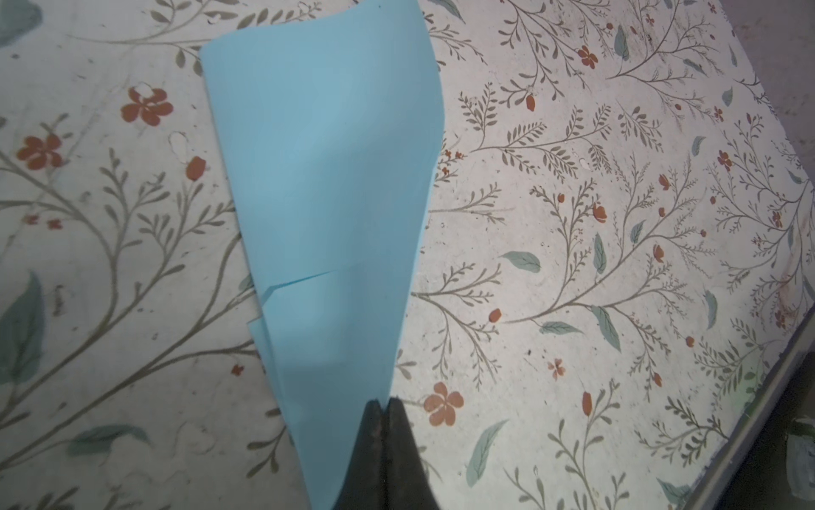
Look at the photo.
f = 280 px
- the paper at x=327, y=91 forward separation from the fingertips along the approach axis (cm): 9
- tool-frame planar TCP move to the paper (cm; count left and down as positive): [2, -9]
